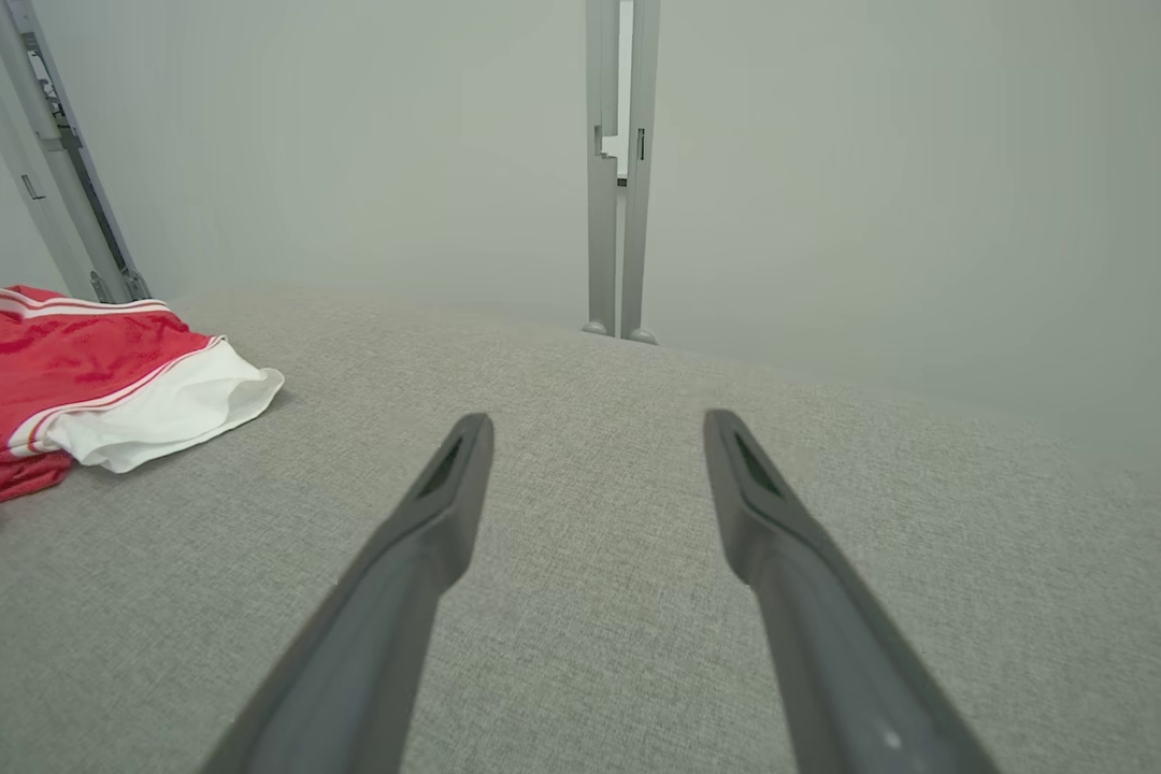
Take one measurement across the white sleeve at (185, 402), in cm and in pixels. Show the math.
Physical size ≈ 12.3 cm
Edge pixels: (72, 455), (261, 368)
Size in the image = √((261 - 72)² + (455 - 368)²) = 208 px
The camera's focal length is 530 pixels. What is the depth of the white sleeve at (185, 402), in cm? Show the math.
Distance from the camera = focal length × physical size / size in the image = 530 × 12.3 / 208 = 31.3 cm
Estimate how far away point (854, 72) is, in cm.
52.3
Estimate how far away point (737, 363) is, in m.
0.417
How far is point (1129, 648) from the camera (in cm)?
20.0
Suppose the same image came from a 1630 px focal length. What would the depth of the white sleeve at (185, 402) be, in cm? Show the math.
Distance from the camera = focal length × physical size / size in the image = 1630 × 12.3 / 208 = 96.4 cm
